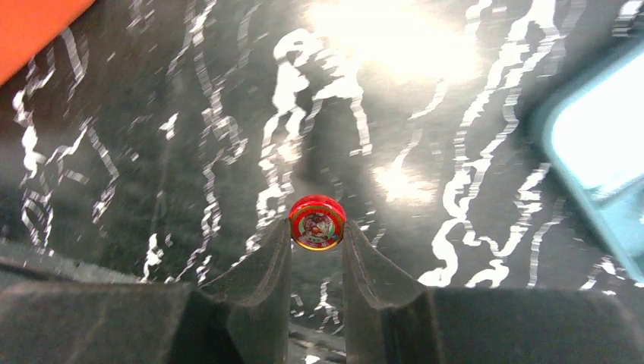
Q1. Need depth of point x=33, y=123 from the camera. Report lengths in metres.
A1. Roughly 0.224 metres.

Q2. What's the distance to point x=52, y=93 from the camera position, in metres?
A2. Roughly 0.217 metres.

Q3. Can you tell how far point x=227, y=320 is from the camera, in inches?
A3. Roughly 1.7 inches.

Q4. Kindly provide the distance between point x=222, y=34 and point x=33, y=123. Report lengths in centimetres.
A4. Roughly 14.8 centimetres.

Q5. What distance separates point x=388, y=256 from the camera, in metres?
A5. Roughly 0.253 metres.

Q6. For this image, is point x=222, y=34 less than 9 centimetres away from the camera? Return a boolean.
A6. False

